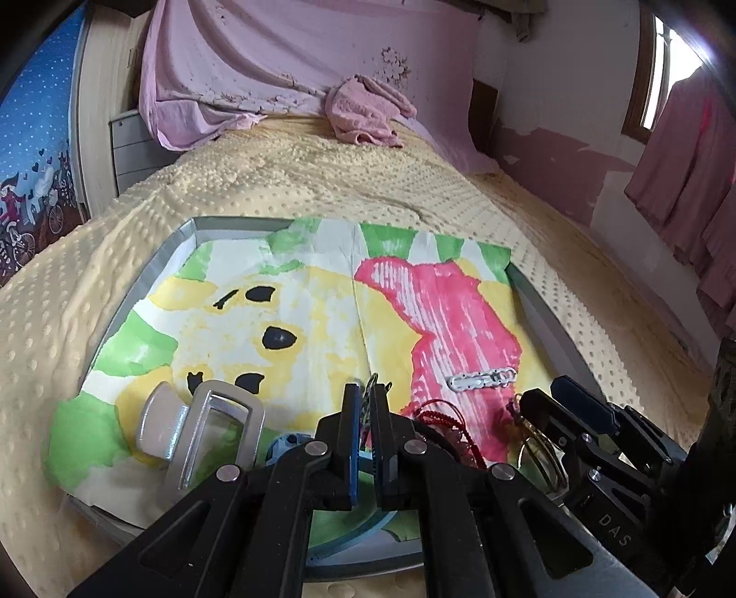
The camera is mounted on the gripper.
What's the distance from my viewpoint to the spot at 224,198? Give it in centimeters. 28.5 centimeters
For the spot at 324,402 and the dotted yellow blanket at 321,183, whose distance to the camera is larger? If it isn't there, say "N/A". the dotted yellow blanket at 321,183
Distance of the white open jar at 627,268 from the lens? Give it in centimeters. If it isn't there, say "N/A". N/A
Point to a grey tray, then give the depth in centimeters. If it isn't there, say "N/A". 152,272, 16.4 centimeters
In terms of distance to the camera, which is greater: the spot at 385,80 or the spot at 597,255? the spot at 385,80
